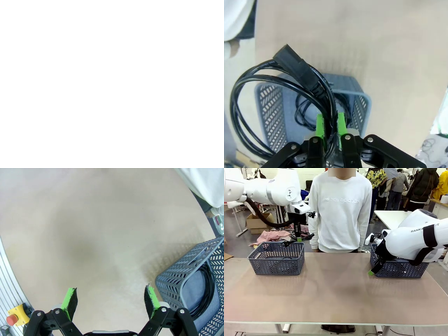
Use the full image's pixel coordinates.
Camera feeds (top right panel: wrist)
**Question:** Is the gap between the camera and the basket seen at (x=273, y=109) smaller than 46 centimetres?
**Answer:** yes

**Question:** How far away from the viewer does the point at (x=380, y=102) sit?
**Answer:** 38.7 centimetres

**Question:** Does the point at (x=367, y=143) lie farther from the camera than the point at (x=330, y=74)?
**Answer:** no

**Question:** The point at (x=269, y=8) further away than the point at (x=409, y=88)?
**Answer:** no

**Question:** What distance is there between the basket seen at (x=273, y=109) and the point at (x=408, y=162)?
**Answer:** 32.3 centimetres

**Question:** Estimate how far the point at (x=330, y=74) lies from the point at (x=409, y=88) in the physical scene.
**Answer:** 22.9 centimetres

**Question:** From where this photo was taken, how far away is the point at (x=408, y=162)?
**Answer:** 7.6 centimetres

